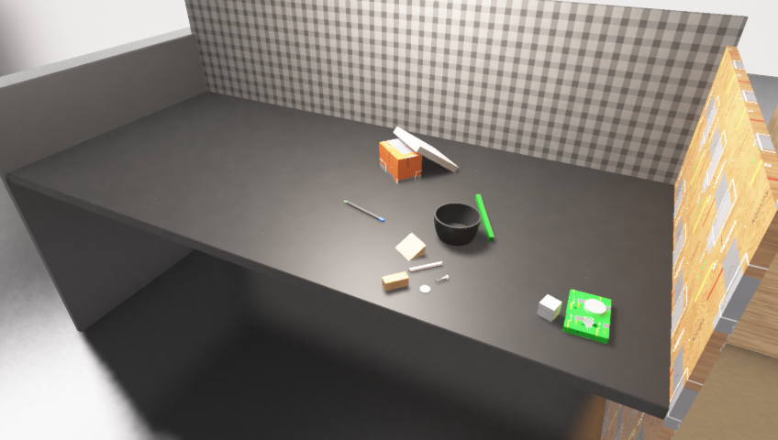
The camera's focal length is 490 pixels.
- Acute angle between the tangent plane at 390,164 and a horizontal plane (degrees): 90
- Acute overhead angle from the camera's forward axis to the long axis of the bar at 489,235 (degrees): 1
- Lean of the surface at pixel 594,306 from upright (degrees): 89
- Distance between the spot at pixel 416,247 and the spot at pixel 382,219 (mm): 150
